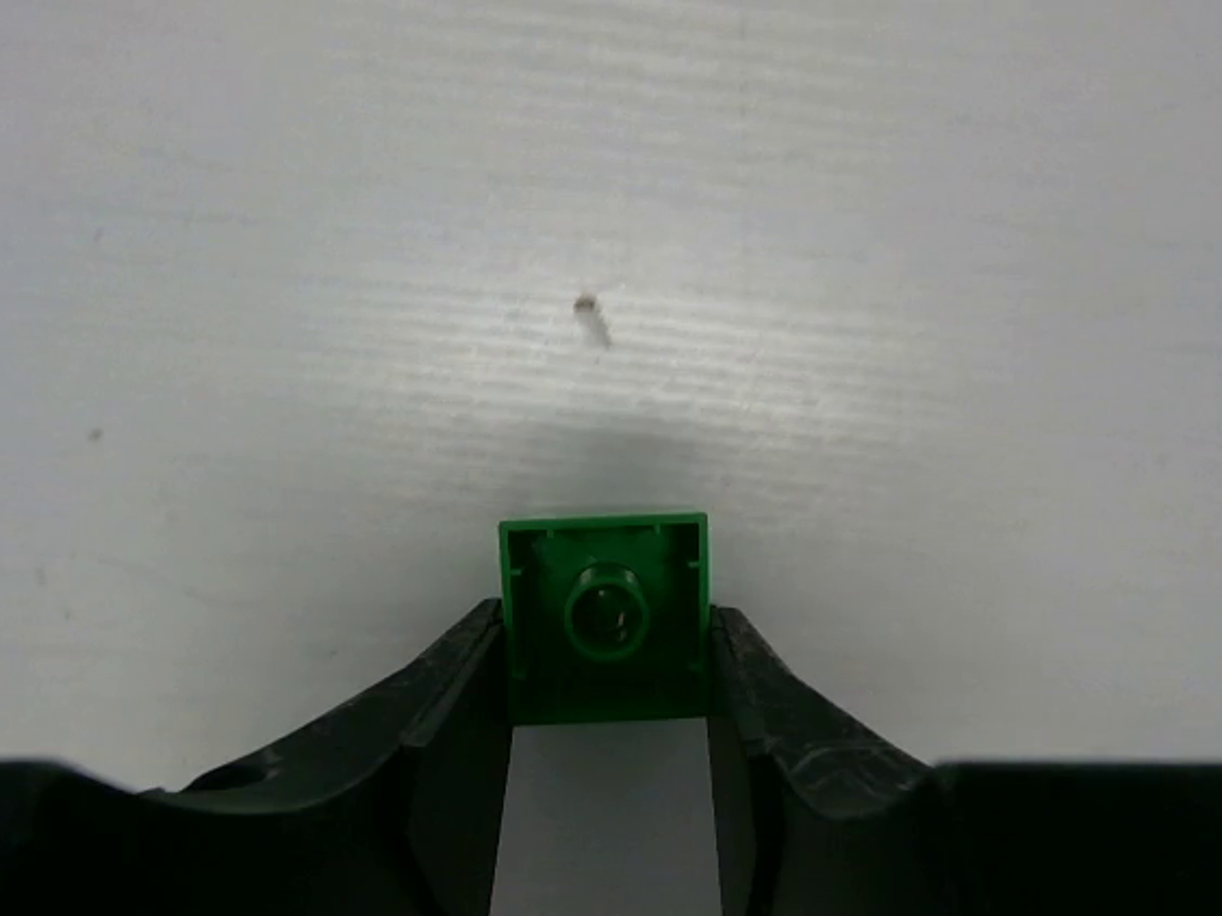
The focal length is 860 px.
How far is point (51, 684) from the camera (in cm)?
15.0
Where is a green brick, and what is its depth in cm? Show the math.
Location: (604, 595)
Endpoints: (602, 518), (610, 720)
Apparent span = sqrt((610 - 602)**2 + (720 - 518)**2) = 202 px
True span ~ 3.1 cm
Distance from the camera = focal length * true span / apparent span = 860 * 3.1 / 202 = 13.2 cm
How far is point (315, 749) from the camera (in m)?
0.08
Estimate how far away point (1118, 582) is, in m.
0.15
